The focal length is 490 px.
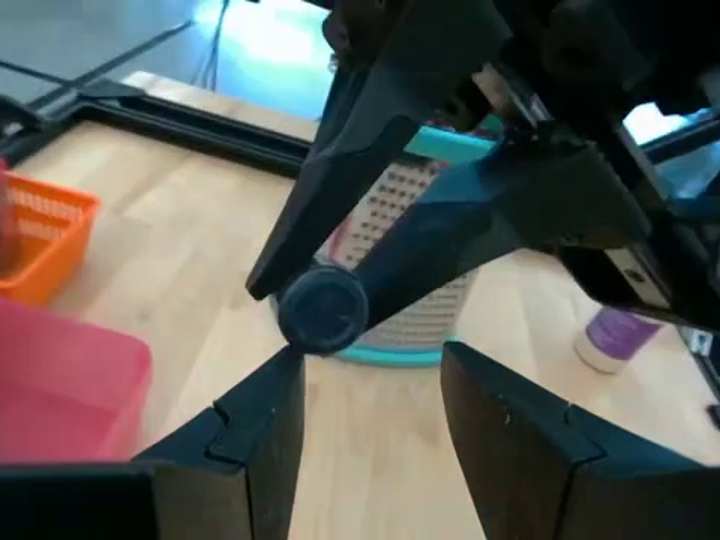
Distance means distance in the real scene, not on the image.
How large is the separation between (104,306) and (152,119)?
298 mm

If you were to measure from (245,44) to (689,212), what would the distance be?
11.862ft

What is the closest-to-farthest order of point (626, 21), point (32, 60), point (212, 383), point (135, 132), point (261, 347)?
1. point (626, 21)
2. point (212, 383)
3. point (261, 347)
4. point (135, 132)
5. point (32, 60)

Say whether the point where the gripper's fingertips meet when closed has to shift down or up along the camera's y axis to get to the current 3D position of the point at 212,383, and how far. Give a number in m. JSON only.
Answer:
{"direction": "down", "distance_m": 0.061}

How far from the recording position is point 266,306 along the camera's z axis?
41.0 cm

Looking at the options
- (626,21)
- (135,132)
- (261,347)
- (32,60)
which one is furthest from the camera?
(32,60)

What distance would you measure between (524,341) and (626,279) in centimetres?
33.2

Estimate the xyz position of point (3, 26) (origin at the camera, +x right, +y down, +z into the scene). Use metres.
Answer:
(-2.032, -1.391, 2.617)

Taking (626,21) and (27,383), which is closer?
(626,21)

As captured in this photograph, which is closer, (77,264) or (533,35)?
(533,35)

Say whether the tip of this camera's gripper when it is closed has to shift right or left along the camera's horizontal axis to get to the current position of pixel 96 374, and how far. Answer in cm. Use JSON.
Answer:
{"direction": "left", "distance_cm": 16.3}

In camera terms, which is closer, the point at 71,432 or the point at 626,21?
the point at 626,21

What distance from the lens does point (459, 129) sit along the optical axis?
155 millimetres

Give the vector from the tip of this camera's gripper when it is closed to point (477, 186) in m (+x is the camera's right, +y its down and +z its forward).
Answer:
(0.027, -0.041, 0.015)

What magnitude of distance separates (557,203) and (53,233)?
0.394 metres

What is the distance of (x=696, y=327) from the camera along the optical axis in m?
0.145

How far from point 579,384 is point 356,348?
0.211 metres

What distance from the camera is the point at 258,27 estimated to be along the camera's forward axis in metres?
3.663

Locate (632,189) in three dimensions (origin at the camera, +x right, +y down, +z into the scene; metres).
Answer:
(0.069, -0.021, 0.129)

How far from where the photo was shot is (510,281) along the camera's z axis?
0.543 meters

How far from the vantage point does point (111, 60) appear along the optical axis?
2.624m

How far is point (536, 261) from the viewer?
0.589 meters

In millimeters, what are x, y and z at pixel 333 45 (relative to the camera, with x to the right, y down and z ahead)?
(-8, -62, 134)

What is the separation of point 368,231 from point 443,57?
239 millimetres

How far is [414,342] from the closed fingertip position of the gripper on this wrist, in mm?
295

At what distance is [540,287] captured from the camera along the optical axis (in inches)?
21.63

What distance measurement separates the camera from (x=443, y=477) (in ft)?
1.100
